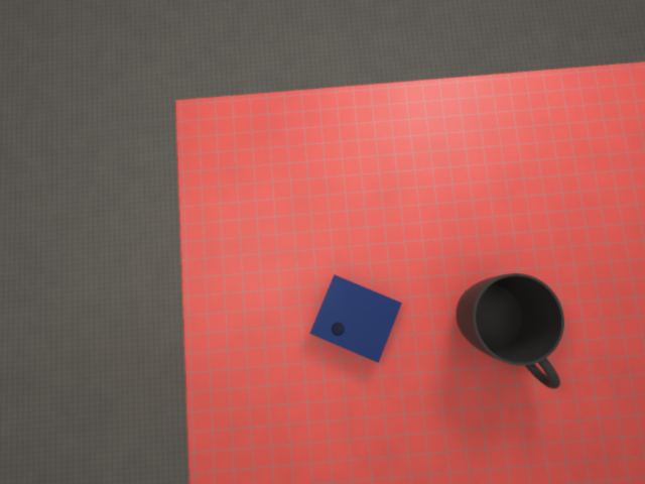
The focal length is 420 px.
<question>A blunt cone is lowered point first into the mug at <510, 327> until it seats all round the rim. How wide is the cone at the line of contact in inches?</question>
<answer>3.4</answer>
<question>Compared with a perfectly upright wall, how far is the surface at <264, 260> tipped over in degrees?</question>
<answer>90</answer>
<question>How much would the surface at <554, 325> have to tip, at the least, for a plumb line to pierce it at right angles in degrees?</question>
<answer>89</answer>
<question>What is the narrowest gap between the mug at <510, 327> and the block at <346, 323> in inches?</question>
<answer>2.5</answer>
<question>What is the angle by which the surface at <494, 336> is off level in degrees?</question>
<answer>0</answer>
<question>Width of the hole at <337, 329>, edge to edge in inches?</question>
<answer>0.6</answer>
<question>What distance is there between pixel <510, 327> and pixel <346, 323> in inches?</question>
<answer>7.7</answer>
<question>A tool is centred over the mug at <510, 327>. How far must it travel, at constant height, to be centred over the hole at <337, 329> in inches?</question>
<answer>7.1</answer>
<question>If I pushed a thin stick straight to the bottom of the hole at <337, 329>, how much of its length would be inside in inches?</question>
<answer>0.5</answer>
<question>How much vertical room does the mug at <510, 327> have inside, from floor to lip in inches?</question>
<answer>2.9</answer>
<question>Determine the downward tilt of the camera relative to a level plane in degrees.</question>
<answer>82</answer>
